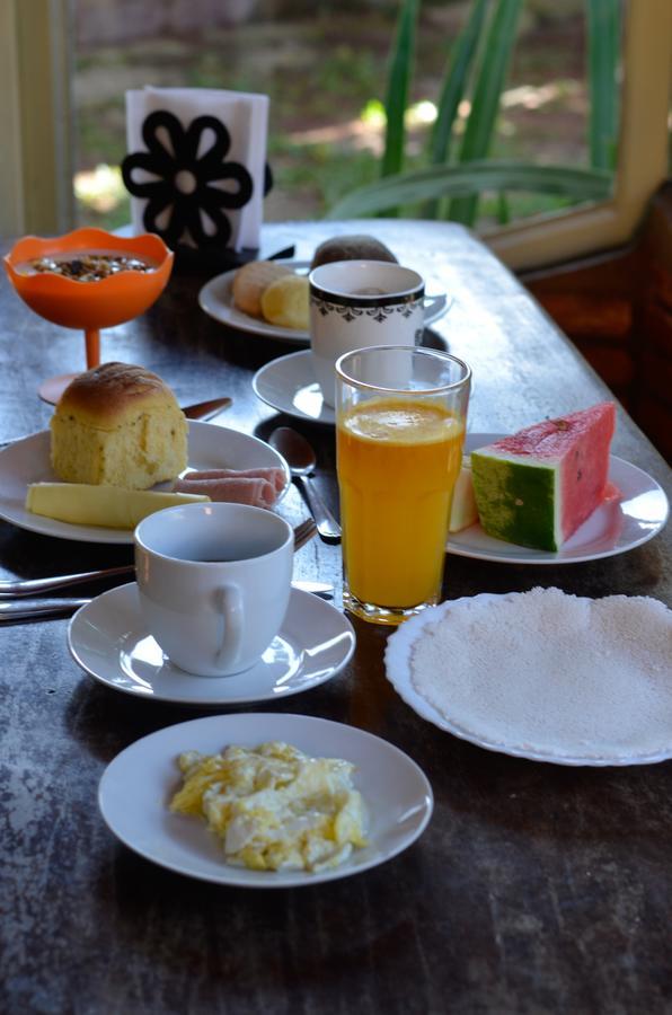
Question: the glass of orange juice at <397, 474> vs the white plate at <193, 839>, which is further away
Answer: the glass of orange juice

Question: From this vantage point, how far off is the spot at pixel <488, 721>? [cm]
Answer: 89.8 cm

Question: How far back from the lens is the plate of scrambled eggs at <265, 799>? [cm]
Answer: 82.1 cm

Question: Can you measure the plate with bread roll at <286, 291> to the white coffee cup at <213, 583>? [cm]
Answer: 59.1 cm

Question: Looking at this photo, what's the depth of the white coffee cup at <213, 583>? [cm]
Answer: 89.8 cm

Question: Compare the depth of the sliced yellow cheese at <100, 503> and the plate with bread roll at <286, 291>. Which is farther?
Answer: the plate with bread roll

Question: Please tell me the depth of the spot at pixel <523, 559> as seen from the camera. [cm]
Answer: 105.7 cm

